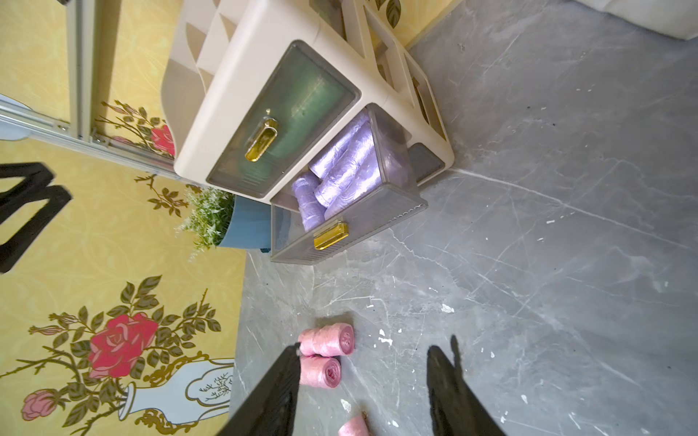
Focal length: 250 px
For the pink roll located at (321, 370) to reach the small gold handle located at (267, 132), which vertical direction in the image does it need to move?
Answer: Up.
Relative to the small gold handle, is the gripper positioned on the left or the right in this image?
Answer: Right.
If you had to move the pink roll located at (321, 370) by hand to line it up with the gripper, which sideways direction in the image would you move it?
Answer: Right.
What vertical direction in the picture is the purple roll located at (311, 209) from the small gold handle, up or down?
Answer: Down.
